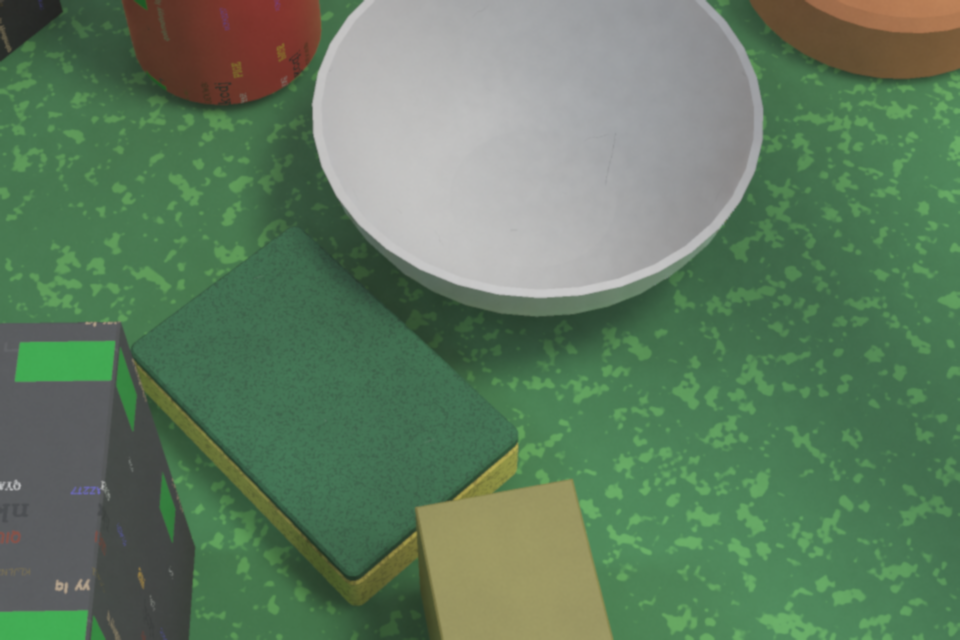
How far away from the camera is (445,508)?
0.520 metres

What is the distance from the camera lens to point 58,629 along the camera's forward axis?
0.414 m

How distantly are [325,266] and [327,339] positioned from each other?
1.15 inches

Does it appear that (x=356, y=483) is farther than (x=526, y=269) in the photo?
No

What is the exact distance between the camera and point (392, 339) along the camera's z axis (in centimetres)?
59.3

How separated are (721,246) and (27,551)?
1.011ft

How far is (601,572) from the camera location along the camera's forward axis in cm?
57.9

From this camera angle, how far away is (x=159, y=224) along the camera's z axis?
25.56 inches

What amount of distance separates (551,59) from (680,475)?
0.563 ft

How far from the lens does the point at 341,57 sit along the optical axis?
2.040ft

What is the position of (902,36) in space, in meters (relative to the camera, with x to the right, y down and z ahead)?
(0.158, -0.106, 0.660)

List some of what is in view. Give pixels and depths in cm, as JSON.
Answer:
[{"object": "sponge", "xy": [324, 410], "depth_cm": 57.9}]

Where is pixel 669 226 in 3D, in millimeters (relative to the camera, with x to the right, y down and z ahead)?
(68, -33, 631)

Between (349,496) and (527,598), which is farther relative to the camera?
(349,496)

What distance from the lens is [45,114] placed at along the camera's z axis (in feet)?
2.214

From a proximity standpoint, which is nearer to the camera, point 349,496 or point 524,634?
point 524,634

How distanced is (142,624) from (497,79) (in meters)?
0.273

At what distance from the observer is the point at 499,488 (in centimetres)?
59.5
